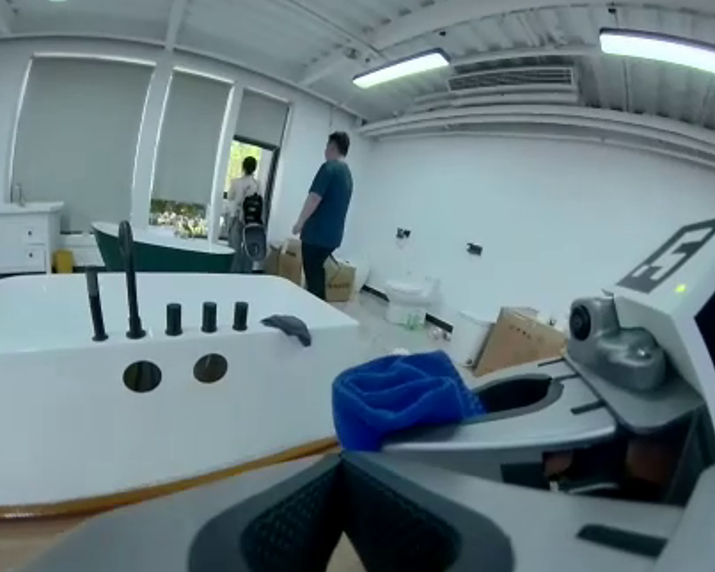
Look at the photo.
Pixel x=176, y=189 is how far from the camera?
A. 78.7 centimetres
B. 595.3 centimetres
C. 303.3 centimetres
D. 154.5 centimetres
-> C. 303.3 centimetres
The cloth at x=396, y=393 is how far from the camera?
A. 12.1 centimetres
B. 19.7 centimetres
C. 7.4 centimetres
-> A. 12.1 centimetres
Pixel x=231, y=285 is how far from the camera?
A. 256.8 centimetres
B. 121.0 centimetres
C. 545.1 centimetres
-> B. 121.0 centimetres
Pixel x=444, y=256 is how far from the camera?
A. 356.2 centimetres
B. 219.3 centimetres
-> A. 356.2 centimetres
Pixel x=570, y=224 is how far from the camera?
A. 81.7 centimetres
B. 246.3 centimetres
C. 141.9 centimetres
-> B. 246.3 centimetres
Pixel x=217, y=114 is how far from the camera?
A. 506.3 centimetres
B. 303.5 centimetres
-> B. 303.5 centimetres
